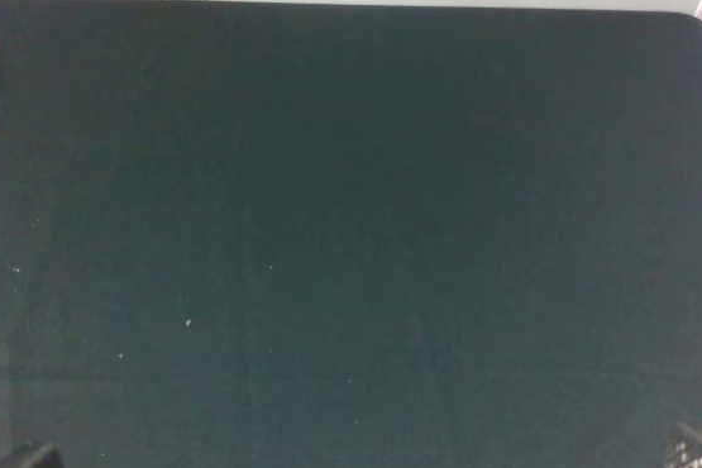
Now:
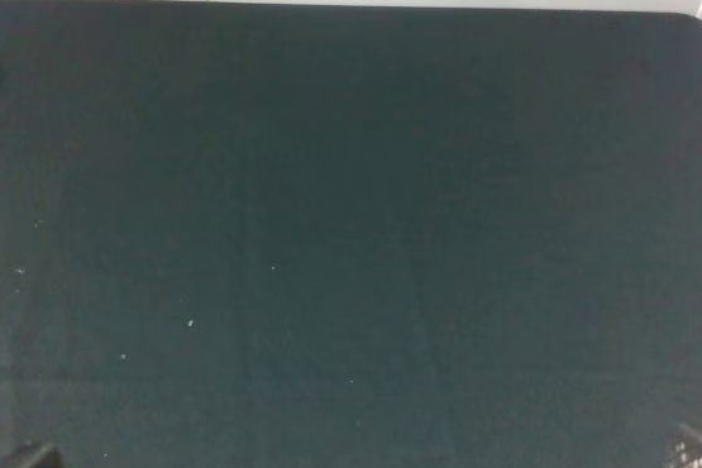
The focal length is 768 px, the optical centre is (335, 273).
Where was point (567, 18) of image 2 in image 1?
[565, 17]
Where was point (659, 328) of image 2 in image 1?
[658, 327]
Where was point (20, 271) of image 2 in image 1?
[18, 270]
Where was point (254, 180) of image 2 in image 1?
[252, 179]
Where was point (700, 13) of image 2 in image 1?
[698, 12]
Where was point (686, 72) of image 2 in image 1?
[684, 71]
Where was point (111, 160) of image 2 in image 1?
[109, 159]
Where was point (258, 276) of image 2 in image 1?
[256, 275]
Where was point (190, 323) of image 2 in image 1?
[187, 322]
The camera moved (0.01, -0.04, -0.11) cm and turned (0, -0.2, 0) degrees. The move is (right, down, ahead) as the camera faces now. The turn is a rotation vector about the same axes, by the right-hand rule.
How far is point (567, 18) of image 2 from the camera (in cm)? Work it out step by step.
Same point in image 1: (565, 17)
Lens distortion: small
Corrected for the turn = (565, 17) rotated by (0, 0.2, 0) degrees = (568, 17)
Disparity in x = 568 - 567 = 1 px, too small to triangulate
Depth by eye ≈ 64.2 cm
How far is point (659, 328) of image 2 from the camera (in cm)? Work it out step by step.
Same point in image 1: (658, 327)
Lens distortion: small
Corrected for the turn = (658, 327) rotated by (0, 0.2, 0) degrees = (661, 327)
Disparity in x = 661 - 659 = 2 px, too small to triangulate
Depth by eye ≈ 45.1 cm
